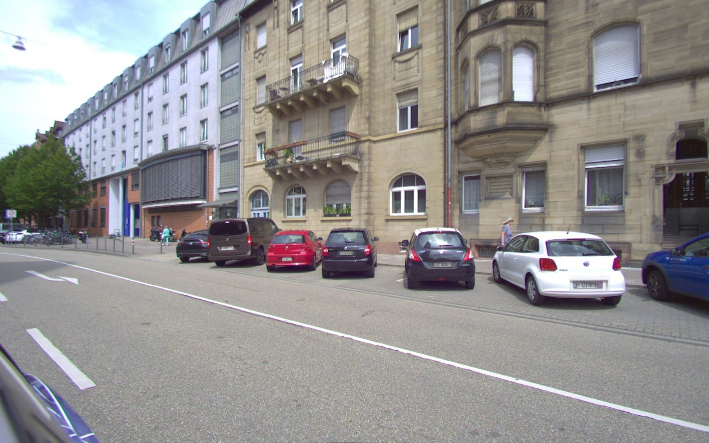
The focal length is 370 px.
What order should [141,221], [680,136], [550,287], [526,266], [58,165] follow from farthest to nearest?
1. [58,165]
2. [141,221]
3. [680,136]
4. [526,266]
5. [550,287]

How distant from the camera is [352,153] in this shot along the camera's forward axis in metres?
18.0

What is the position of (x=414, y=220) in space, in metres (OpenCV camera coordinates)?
(2.85, 0.00, 16.15)

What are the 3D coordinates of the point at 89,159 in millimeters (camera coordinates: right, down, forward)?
(-35202, -8011, 50029)

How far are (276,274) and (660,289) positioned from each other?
1032 cm

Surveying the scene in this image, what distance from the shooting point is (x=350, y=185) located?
1812 cm

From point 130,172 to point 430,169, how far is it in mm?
35665

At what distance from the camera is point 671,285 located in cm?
749

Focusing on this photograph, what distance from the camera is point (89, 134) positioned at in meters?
50.1

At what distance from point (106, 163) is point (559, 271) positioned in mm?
51543

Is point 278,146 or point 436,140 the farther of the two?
point 278,146

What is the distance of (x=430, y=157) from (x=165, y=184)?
2451 cm

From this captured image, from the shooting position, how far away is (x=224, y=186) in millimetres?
27520

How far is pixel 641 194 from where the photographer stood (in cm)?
1100

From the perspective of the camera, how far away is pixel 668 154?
417 inches

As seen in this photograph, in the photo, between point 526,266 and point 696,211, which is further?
point 696,211

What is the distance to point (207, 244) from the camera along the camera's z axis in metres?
14.1

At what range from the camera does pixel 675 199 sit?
41.4ft

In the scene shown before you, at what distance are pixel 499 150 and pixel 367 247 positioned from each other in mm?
6292

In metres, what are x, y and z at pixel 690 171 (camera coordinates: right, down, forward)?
(9.78, -1.35, 10.55)

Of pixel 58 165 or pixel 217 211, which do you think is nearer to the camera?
pixel 217 211

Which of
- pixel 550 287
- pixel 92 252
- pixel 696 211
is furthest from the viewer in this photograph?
pixel 92 252

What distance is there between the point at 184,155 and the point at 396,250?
2059 cm
